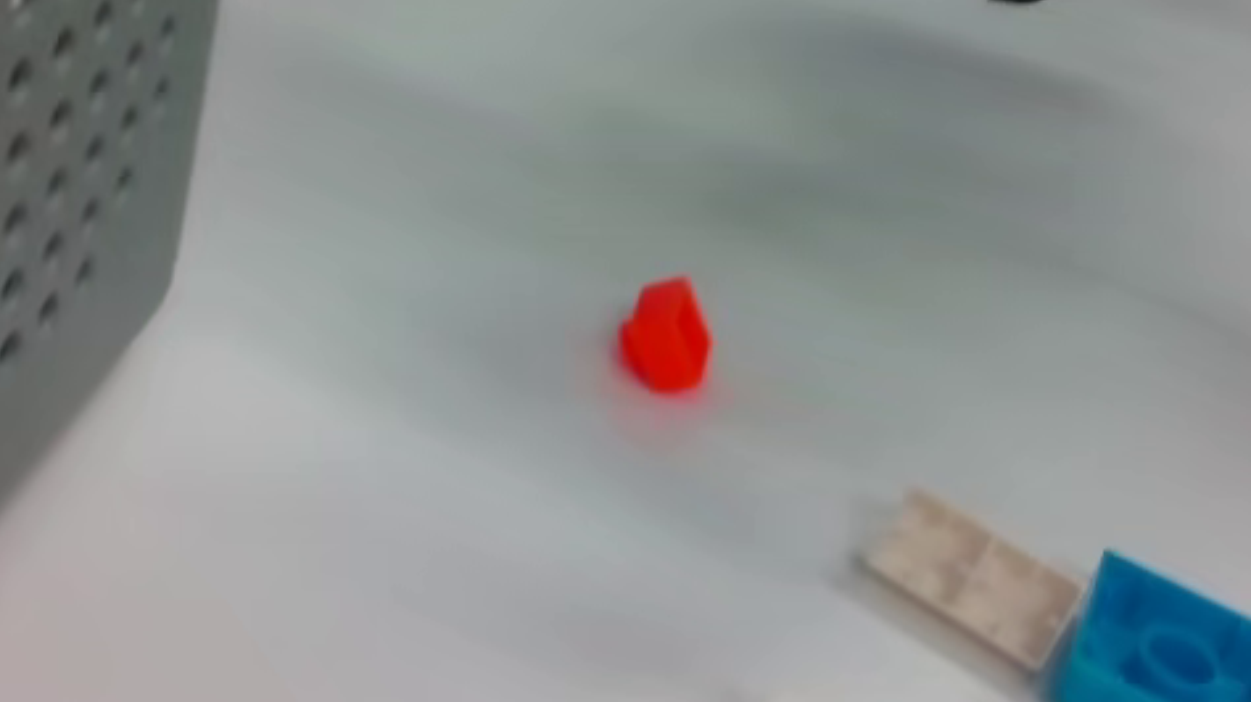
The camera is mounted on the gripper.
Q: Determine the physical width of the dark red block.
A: 17 millimetres
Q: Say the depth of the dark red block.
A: 300 millimetres
